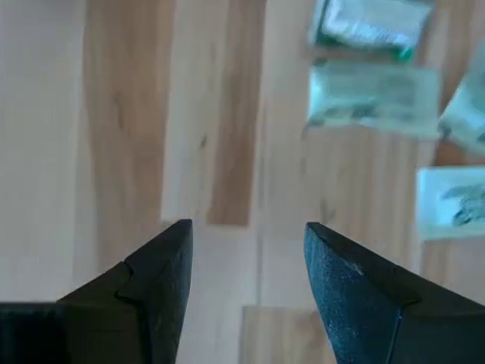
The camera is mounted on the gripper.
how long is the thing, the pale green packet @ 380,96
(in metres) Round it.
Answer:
0.06
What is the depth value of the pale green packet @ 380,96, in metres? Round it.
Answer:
0.16
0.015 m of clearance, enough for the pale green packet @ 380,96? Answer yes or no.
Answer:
No.
